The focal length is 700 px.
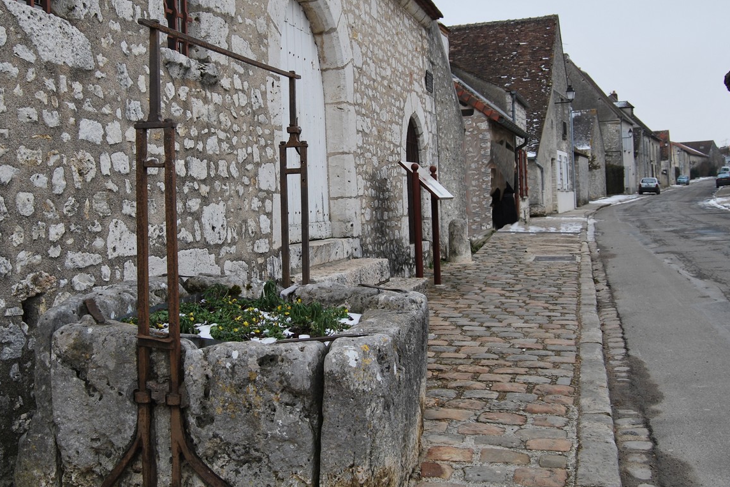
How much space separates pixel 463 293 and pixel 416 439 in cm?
548

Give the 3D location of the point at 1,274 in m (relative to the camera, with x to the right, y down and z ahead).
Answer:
(-1.66, 0.14, 3.07)

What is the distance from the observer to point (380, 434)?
2.66m

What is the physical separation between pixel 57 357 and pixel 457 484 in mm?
1817

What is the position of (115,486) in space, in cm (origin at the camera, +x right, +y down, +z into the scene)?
(-98, 95, 271)

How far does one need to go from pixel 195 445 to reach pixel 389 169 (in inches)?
273

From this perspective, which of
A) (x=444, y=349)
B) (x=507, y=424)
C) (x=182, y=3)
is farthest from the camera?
(x=444, y=349)

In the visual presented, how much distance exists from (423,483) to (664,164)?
241ft

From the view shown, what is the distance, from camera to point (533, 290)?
8.93 metres

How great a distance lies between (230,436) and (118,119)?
6.93 feet

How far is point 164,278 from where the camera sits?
3731 millimetres

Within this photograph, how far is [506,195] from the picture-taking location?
2189 centimetres

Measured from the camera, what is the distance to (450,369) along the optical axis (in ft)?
16.9

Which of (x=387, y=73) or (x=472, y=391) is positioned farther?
(x=387, y=73)

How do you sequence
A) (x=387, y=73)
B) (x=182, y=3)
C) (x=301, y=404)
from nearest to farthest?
(x=301, y=404)
(x=182, y=3)
(x=387, y=73)

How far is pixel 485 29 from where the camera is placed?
27.7m

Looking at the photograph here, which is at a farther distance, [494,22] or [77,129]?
[494,22]

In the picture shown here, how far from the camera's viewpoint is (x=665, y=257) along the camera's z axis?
1226cm

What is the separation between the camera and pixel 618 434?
4.09 meters

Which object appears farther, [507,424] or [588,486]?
[507,424]

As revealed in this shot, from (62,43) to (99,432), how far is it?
1989mm

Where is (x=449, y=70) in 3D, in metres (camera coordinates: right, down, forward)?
(1.60, -3.30, 13.29)

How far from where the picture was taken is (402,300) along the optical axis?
3.58 metres
